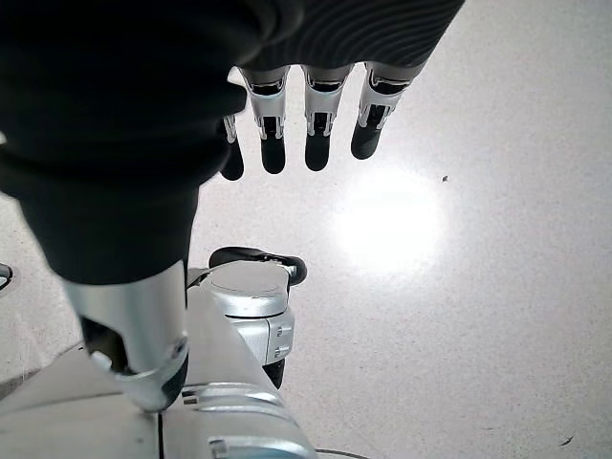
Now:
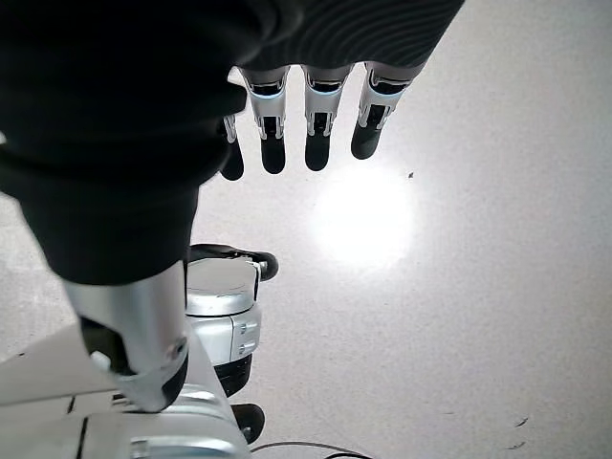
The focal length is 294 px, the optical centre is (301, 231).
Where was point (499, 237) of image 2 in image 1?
[541, 243]
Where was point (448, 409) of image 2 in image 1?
[486, 425]
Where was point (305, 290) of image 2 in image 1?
[335, 295]
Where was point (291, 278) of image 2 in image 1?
[320, 283]
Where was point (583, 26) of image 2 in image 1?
out of view
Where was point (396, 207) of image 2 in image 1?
[429, 211]
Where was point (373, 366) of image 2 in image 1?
[405, 377]
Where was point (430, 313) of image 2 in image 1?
[467, 322]
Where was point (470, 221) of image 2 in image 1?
[510, 226]
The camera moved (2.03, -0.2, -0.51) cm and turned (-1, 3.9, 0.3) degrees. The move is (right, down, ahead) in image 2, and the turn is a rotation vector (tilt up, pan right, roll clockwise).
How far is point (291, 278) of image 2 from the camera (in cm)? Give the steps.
In image 1: (320, 283)
Lens distortion: small
Corrected for the turn = (320, 283) rotated by (1, -3.9, -0.3) degrees = (300, 278)
Shift in x = 300 - 291 = 9 px, too small to triangulate
Estimated depth ≈ 62.9 cm
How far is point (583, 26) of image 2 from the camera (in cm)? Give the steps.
In image 1: out of view, so can't triangulate
Estimated depth ≈ 68.5 cm
